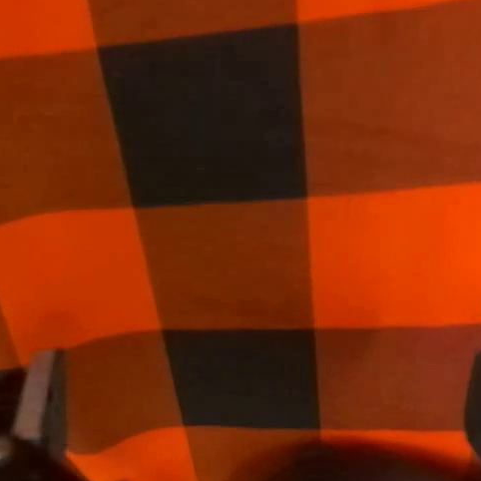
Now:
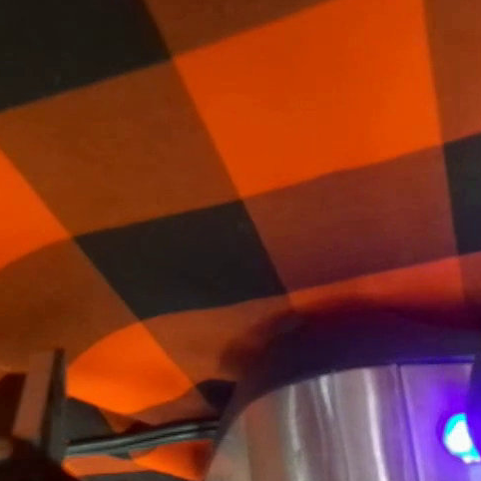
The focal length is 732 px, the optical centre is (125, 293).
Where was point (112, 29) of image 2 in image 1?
[269, 167]
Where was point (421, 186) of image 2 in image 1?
[460, 356]
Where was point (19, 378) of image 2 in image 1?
on the gripper
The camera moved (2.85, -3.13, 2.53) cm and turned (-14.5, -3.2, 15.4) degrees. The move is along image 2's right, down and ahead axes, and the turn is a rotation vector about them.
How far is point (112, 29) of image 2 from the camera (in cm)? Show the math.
In image 1: (269, 167)
Lens distortion: small
With the camera's turn undone = (269, 167) rotated by (14.5, 3.2, -15.4) degrees = (257, -82)
Disparity in x = 257 − 112 = 145 px
Pixels from centre = 257 − 125 = 132 px
Depth = (focal length × move right − pixels from centre × move ahead) / disparity = (732 × 2.85 − 132 × 2.53) / 145 = (2086.2 − 333.96) / 145 = 1752.24 / 145 = 12.1 cm
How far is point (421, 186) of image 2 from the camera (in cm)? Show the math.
In image 1: (460, 356)
Lens distortion: small
With the camera's turn undone = (460, 356) rotated by (14.5, 3.2, -15.4) degrees = (500, 68)
Disparity in y = 68 − 186 = -118 px
Pixels from centre = 68 − 293 = -225 px
Depth = (focal length × move down − pixels from centre × move ahead) / disparity = (732 × (-3.13) − (-225) × 2.53) / (-118) = (-2291.16 − (-569.25)) / (-118) = -1721.91 / (-118) = 14.6 cm
